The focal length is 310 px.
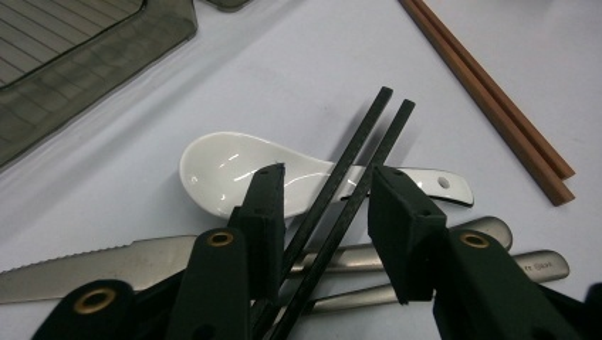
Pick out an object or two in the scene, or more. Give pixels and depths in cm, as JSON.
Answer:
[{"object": "knife", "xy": [85, 265], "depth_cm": 11.9}, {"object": "white ceramic spoon", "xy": [234, 166], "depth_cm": 13.3}]

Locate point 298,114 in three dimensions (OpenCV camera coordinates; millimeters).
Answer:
(-1, -31, 172)

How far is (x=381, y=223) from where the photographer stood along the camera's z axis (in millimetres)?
84

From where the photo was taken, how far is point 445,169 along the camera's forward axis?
6.35 inches

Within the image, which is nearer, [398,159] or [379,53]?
[398,159]

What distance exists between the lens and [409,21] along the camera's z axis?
9.10 inches

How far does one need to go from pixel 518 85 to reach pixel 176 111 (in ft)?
0.711

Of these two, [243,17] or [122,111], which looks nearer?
[122,111]

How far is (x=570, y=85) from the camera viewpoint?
20.8 centimetres

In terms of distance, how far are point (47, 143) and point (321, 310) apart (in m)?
0.150

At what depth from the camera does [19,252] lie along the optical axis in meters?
0.121

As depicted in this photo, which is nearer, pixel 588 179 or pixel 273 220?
pixel 273 220

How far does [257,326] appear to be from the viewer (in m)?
0.109

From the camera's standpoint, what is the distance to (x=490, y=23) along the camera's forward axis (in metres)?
0.241

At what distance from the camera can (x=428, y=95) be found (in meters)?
0.190

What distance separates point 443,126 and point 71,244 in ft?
0.629

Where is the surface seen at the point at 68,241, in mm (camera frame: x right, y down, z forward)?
(-95, 29, 125)

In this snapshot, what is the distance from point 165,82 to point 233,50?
0.157ft
